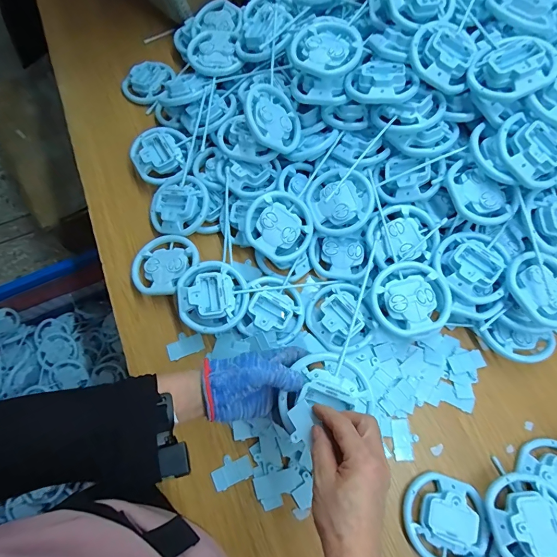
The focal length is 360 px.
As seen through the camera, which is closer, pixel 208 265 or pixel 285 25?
pixel 208 265

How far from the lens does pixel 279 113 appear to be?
0.567 m

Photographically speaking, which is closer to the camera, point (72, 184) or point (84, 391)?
point (84, 391)

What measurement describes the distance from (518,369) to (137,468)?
54.7 cm

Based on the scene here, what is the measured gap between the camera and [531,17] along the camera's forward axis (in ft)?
1.743

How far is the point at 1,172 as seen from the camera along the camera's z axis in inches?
64.47

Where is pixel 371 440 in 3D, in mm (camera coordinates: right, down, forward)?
(85, 148, 328)

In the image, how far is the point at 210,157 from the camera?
0.633 meters

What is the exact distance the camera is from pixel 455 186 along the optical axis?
0.520 metres

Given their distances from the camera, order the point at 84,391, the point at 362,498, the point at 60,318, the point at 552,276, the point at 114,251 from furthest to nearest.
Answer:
1. the point at 60,318
2. the point at 114,251
3. the point at 552,276
4. the point at 84,391
5. the point at 362,498

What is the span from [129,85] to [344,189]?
510 millimetres

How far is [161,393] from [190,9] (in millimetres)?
769

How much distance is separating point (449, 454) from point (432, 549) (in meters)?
0.116

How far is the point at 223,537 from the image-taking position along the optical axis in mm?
459

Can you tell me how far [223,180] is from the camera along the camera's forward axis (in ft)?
1.918

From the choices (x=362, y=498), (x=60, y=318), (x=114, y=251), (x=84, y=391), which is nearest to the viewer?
(x=362, y=498)

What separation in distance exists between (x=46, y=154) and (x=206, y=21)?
33.85 inches

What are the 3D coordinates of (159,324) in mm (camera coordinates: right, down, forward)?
(-181, 70, 547)

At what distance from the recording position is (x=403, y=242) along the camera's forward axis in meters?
0.538

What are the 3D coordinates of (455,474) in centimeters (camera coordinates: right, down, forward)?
(23.9, 26.5, 48.4)

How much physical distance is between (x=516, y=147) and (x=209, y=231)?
46.3 centimetres

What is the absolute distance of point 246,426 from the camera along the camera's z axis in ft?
1.605
